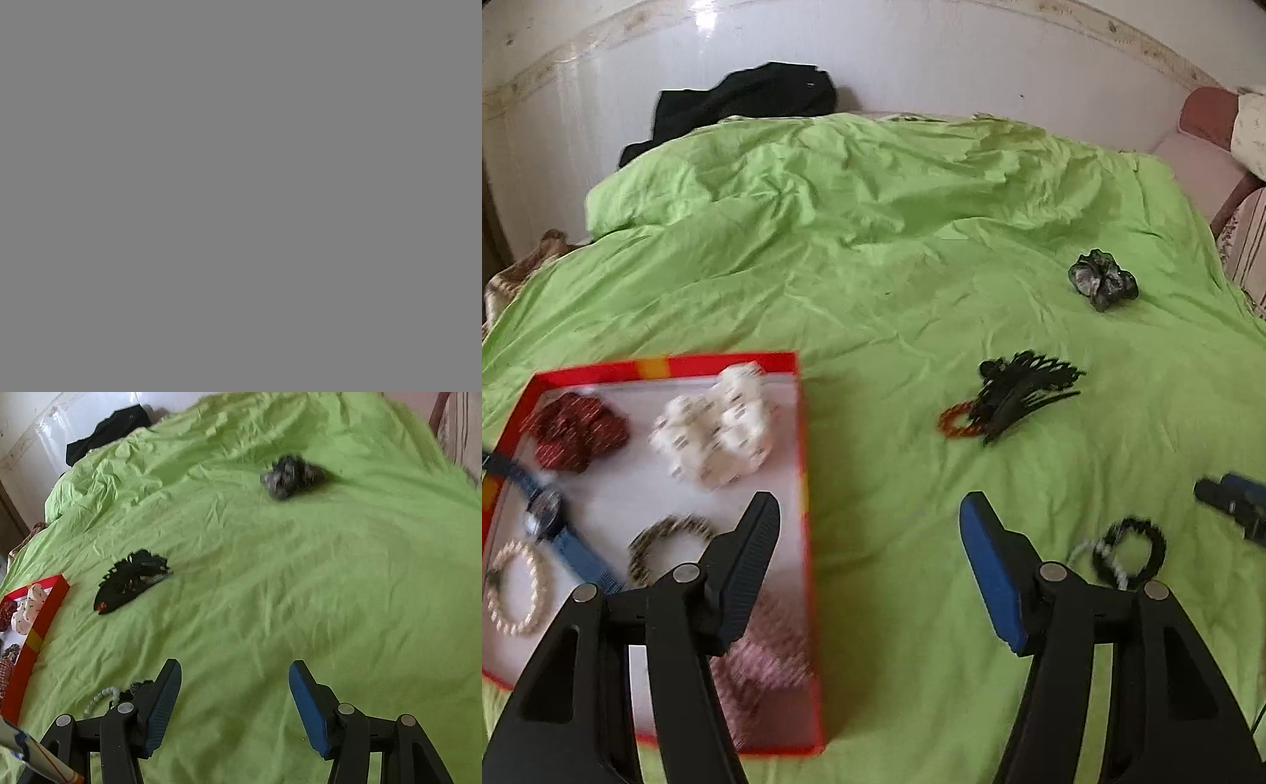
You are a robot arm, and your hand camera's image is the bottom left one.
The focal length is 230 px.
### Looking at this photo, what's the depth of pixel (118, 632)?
around 0.203 m

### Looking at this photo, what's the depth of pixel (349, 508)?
around 0.267 m

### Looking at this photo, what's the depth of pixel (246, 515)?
around 0.306 m

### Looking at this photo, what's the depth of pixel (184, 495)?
around 0.395 m

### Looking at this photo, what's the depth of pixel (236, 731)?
around 0.126 m

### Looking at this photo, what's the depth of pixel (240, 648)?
around 0.170 m

